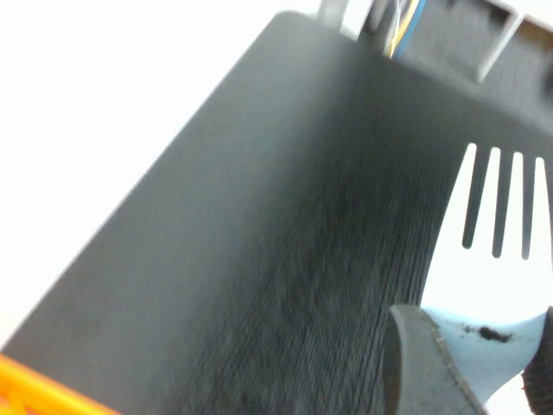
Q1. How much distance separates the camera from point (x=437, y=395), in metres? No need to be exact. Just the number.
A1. 0.08

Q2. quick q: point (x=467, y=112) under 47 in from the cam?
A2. Yep.

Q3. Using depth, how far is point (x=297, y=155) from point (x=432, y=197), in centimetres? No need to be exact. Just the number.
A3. 17

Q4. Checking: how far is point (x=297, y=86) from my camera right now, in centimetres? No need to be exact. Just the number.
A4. 67

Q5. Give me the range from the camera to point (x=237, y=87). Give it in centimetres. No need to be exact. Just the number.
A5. 64

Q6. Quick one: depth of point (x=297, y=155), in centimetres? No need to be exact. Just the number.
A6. 61

